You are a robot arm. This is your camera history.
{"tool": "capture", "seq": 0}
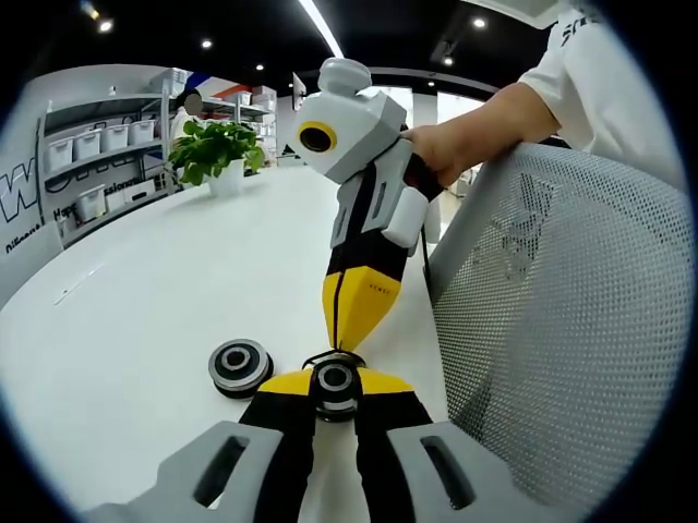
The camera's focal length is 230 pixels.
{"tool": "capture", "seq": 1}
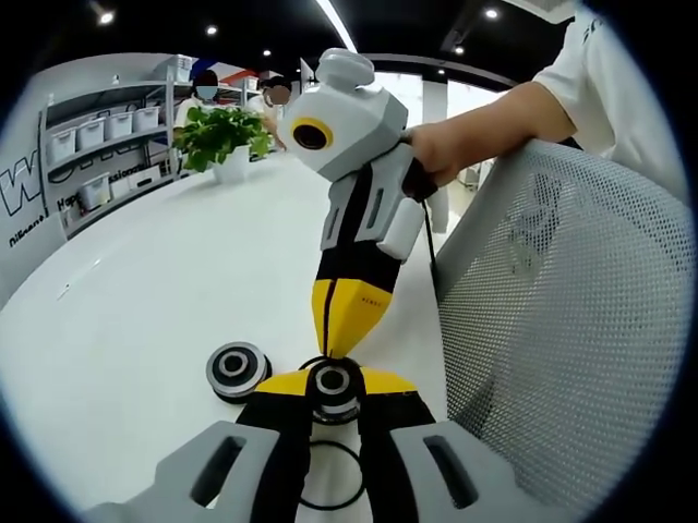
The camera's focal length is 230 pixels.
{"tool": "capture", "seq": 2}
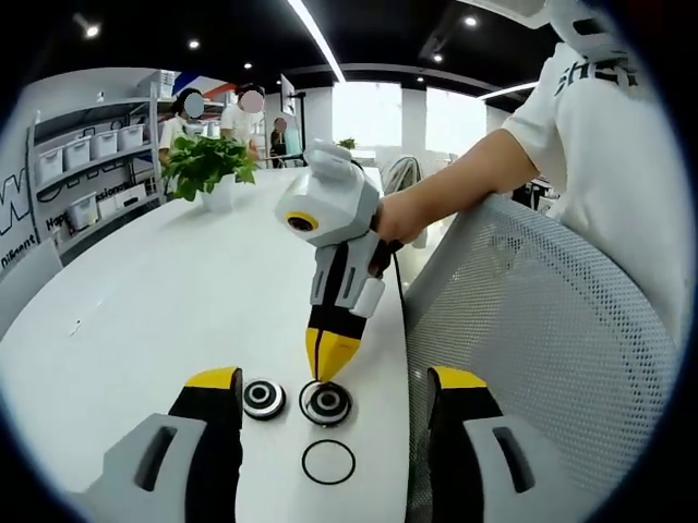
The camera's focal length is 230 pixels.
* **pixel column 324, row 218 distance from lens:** 17.9 centimetres
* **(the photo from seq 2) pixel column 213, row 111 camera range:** 265.0 centimetres
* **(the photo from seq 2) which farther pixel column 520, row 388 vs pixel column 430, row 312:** pixel column 430, row 312
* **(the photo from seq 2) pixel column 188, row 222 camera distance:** 65.4 centimetres
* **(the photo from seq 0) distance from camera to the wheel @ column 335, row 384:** 12.2 centimetres
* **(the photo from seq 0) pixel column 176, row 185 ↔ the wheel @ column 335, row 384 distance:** 278.4 centimetres
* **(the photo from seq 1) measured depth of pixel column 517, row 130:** 15.0 centimetres
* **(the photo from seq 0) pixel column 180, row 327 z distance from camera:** 17.1 centimetres
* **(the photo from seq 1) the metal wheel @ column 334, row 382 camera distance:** 12.0 centimetres
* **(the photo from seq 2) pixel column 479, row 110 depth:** 413.2 centimetres
